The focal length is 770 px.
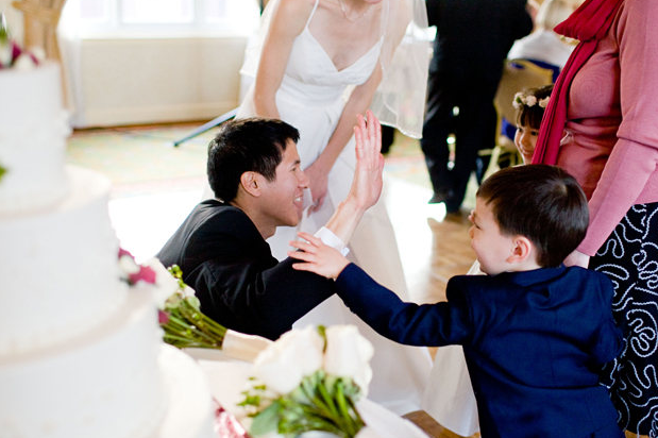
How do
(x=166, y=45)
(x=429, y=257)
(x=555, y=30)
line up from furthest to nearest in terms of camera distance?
(x=166, y=45)
(x=429, y=257)
(x=555, y=30)

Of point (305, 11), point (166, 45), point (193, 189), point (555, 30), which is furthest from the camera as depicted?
point (166, 45)

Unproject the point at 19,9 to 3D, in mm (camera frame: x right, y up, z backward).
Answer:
(-2816, 1913, -7133)

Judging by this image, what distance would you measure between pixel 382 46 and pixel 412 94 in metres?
0.55

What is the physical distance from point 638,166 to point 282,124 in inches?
39.1

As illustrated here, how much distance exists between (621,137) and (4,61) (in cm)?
126

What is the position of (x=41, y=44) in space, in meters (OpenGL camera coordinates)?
(-2.69, 1.64, -7.34)

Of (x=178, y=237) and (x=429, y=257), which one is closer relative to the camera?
(x=178, y=237)

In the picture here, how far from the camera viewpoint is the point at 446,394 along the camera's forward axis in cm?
243

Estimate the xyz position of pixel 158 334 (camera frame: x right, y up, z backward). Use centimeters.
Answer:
(-25, -17, -115)

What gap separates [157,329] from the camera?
1147 millimetres

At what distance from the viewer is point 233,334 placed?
1589mm

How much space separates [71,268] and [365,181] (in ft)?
2.75

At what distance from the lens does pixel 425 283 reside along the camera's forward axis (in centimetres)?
407

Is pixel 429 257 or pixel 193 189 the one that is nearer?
pixel 429 257

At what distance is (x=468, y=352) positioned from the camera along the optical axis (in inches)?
64.1

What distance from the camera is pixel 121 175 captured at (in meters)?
6.08

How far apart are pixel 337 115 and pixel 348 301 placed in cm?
153

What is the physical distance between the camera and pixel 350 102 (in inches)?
117

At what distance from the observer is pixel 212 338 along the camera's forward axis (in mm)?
1616

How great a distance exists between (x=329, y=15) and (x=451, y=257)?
2116mm

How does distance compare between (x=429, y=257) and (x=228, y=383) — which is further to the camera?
(x=429, y=257)

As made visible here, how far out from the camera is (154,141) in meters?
7.42
